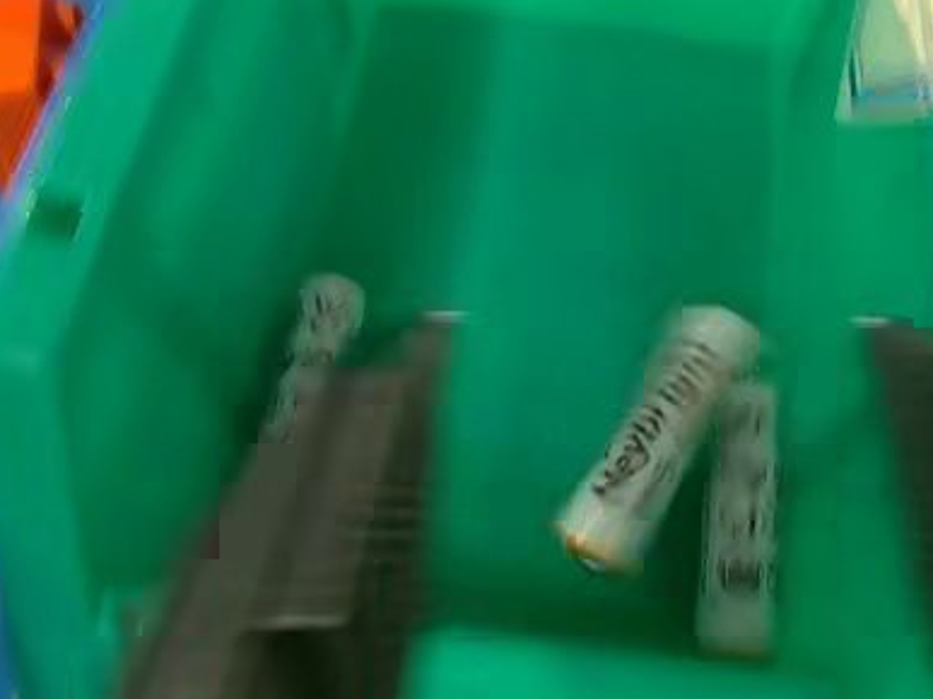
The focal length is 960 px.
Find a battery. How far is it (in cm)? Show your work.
Pixel: (611, 519)
Edges: (627, 420), (691, 455)
Span in the image = sqrt((691 - 627)**2 + (455 - 420)**2) = 73 px
Actual span ~ 1.5 cm
Distance = focal length * actual span / span in the image = 960 * 1.5 / 73 = 19.7 cm
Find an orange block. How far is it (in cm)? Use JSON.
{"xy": [6, 34], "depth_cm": 19.4}
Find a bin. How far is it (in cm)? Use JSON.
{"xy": [476, 30], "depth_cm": 27.6}
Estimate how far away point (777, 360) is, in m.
0.224
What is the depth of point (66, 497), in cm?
12.7
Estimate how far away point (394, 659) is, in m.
0.070
